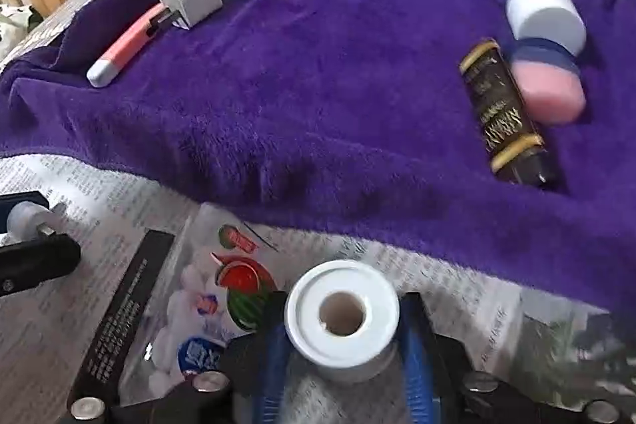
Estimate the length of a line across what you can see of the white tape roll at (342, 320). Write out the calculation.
True size ≈ 2.8 cm
Edge pixels: (285, 321), (397, 321)
Size in the image = 397 - 285 = 112 px
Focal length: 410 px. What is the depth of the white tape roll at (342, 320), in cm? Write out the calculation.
Distance from the camera = focal length · true size / size in the image = 410 · 2.8 / 112 = 10.2 cm
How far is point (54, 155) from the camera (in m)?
0.190
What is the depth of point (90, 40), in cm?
21.5
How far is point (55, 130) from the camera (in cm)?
17.7
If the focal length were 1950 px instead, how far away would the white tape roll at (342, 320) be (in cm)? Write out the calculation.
Distance from the camera = focal length · true size / size in the image = 1950 · 2.8 / 112 = 48.8 cm
